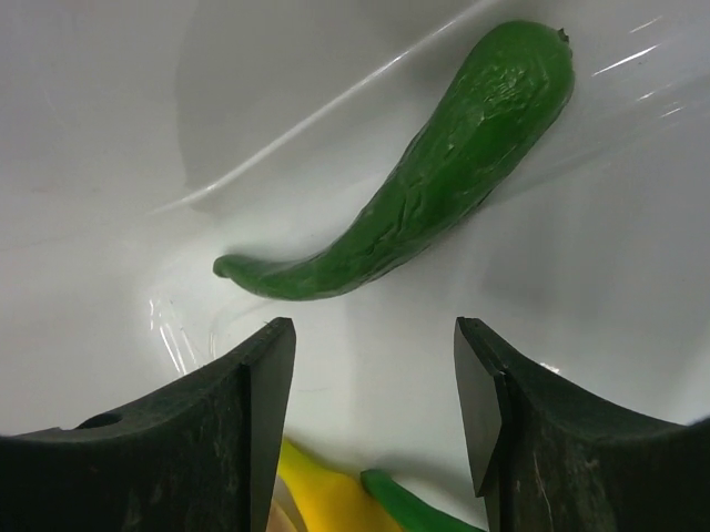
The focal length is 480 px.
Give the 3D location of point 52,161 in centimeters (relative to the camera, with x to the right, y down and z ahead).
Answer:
(-15.8, -5.5, 26.5)

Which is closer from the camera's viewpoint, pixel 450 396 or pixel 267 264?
pixel 450 396

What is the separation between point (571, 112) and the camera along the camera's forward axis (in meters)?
0.135

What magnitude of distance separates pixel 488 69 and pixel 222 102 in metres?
0.124

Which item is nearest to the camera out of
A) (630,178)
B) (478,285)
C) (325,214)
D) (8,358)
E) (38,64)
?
(630,178)

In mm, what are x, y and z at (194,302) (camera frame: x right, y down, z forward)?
(-77, 18, 240)

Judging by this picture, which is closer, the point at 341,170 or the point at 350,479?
the point at 341,170

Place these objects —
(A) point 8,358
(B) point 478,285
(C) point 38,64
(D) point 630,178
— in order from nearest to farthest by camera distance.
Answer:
(D) point 630,178, (B) point 478,285, (C) point 38,64, (A) point 8,358

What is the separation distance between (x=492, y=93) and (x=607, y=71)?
0.129 feet

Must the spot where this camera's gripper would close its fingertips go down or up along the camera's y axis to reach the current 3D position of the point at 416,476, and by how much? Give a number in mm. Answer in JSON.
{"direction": "down", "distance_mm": 67}

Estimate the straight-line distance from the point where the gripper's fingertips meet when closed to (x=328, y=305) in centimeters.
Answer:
5.3

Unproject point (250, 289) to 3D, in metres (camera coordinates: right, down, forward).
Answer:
(-0.044, 0.010, 0.207)

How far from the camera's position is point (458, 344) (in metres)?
0.143

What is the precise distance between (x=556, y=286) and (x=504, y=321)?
22 mm

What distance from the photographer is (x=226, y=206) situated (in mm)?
214

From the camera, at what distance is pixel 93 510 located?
5.7 centimetres

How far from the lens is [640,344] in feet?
0.457

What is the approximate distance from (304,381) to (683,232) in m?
0.157

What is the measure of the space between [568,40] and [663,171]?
46 mm

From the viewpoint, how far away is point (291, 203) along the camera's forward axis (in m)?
0.195

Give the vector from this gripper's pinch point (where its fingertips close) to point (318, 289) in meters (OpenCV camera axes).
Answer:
(-0.019, -0.011, 0.020)

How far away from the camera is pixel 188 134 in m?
0.218

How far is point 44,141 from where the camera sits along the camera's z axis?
0.267 meters

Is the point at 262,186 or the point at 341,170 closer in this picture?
the point at 341,170

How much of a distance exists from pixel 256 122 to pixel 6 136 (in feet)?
0.571

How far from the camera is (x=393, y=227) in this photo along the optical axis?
14.5 cm

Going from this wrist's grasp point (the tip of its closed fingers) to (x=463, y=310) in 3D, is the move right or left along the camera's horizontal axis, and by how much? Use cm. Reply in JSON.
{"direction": "right", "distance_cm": 3.2}
